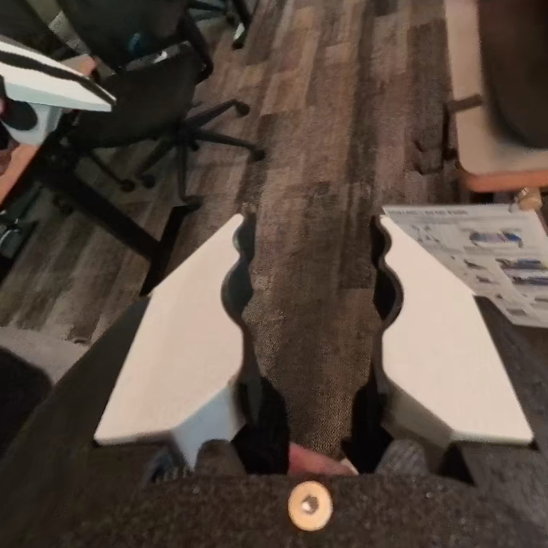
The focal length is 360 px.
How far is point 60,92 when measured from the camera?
0.28m

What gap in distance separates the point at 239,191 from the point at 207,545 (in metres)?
1.70

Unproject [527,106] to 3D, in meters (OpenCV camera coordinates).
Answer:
(0.305, -0.201, 0.387)

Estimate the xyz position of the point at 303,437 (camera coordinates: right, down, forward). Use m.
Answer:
(0.102, 0.474, 1.086)

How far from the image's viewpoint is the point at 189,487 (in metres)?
0.06

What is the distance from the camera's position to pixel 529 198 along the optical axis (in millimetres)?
413

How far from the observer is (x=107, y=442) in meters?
0.07

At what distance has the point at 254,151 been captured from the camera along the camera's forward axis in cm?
169.3

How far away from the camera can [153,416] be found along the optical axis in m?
0.07

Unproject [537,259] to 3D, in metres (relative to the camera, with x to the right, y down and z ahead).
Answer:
(0.418, -0.025, 0.522)

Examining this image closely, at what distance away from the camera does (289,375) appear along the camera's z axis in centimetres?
119.0

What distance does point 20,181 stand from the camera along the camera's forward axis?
3.473 feet

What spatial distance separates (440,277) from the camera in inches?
3.68
